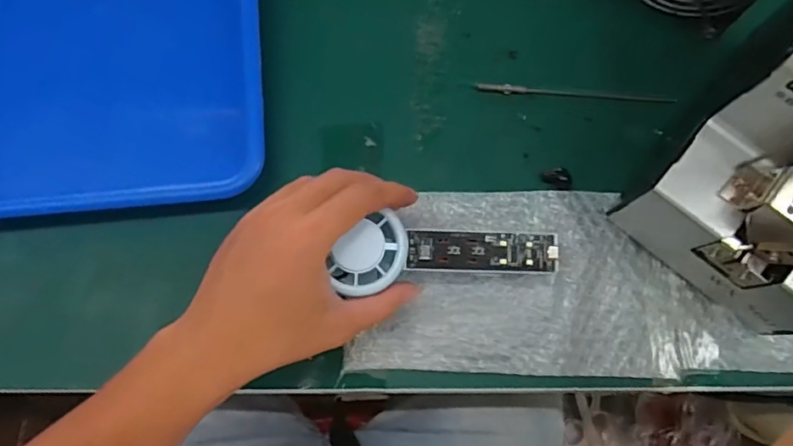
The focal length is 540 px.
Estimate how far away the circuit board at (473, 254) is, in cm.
33.1
